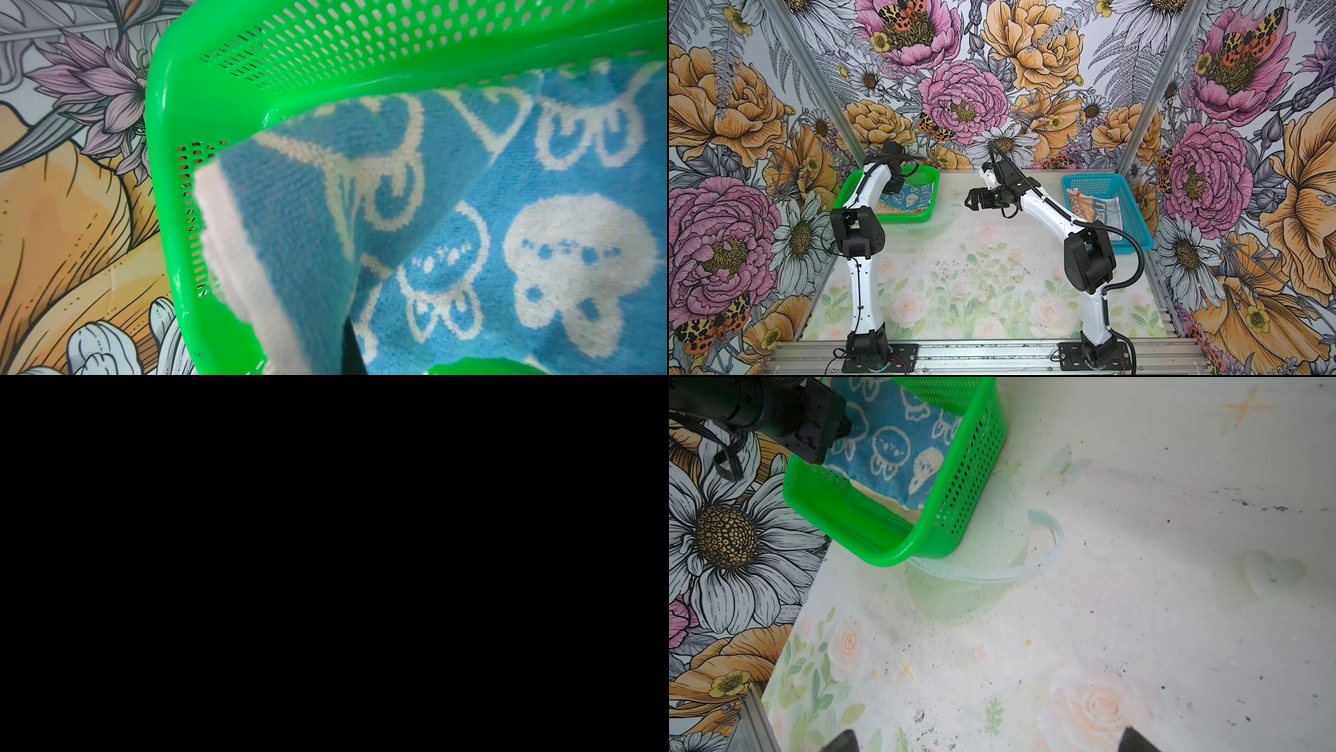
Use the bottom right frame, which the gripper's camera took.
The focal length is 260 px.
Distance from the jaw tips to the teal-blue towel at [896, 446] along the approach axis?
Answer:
About 12.6 in
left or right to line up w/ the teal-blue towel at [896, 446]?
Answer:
Left
